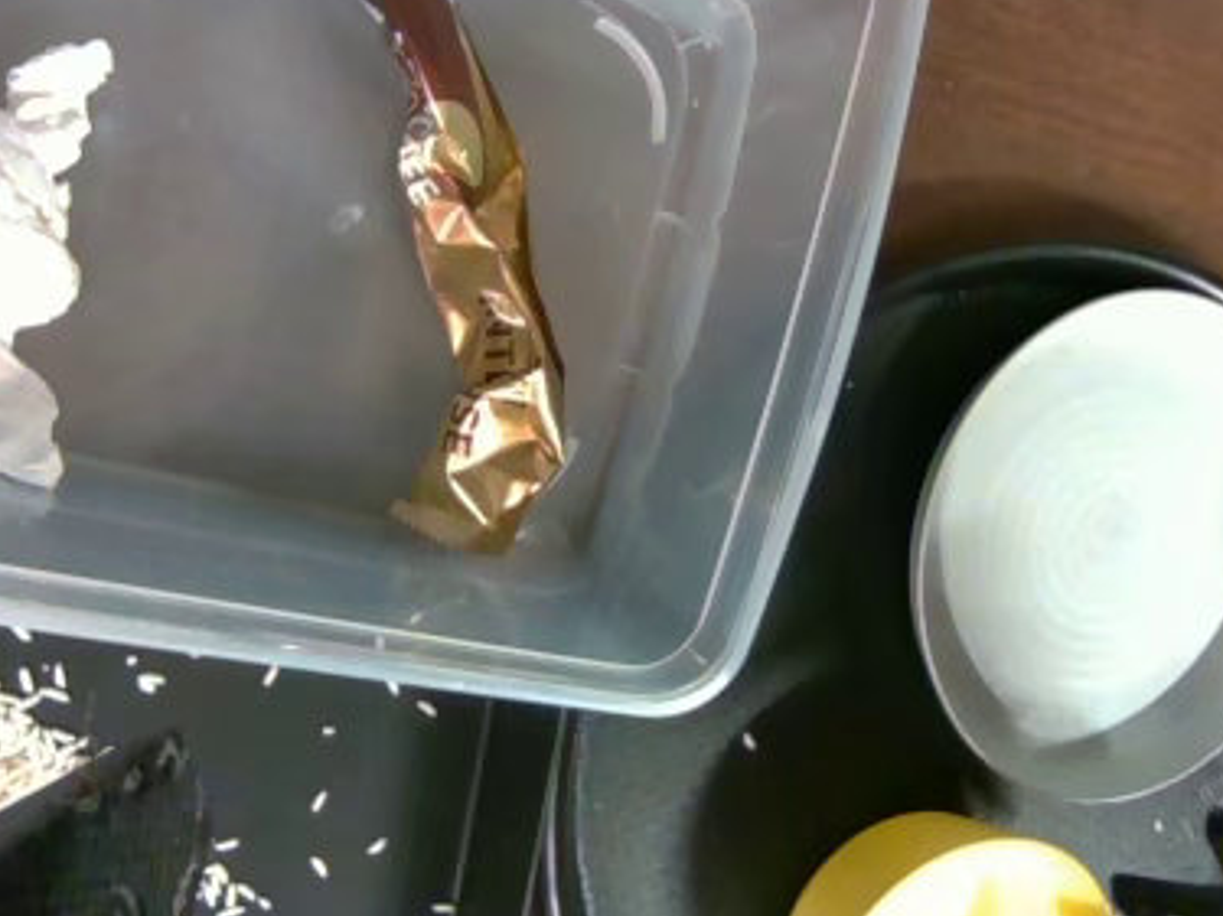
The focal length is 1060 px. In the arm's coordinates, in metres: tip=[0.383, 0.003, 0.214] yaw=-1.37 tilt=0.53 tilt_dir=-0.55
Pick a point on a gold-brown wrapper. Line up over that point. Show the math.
Gold-brown wrapper: at (497, 461)
Going straight down, the gripper lands at: (443, 481)
Offset right in the picture: about 0.013 m
Offset up in the picture: about 0.005 m
Picture right, in the arm's axes = (cos(yaw), sin(yaw)) = (cos(-1.37), sin(-1.37)) = (0.199, -0.980)
Picture up, in the arm's axes = (-sin(yaw), cos(yaw)) = (0.980, 0.199)
Move = offset right * picture right + offset up * picture up = 0.013 * (0.199, -0.980) + 0.005 * (0.980, 0.199) = (0.007, -0.012) m
Target = tip + move = (0.383, 0.003) + (0.007, -0.012) = (0.390, -0.009) m
Distance to move = sqrt(0.007^2 + (-0.012)^2) = 0.014 m
Already lined up (within 0.02 m)? 0.014 < 0.02, so yes
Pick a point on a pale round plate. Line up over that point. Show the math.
Pale round plate: at (1120, 542)
Going straight down, the gripper lands at: (443, 481)
Offset right in the picture: about 0.251 m
Offset up in the picture: about -0.038 m
Picture right, in the arm's axes = (cos(yaw), sin(yaw)) = (cos(-1.37), sin(-1.37)) = (0.199, -0.980)
Picture up, in the arm's axes = (-sin(yaw), cos(yaw)) = (0.980, 0.199)
Move = offset right * picture right + offset up * picture up = 0.251 * (0.199, -0.980) + (-0.038) * (0.980, 0.199) = (0.013, -0.254) m
Target = tip + move = (0.383, 0.003) + (0.013, -0.254) = (0.396, -0.251) m
Distance to move = sqrt(0.013^2 + (-0.254)^2) = 0.254 m
Already lined up (within 0.02 m)? 0.254 >= 0.02, so no
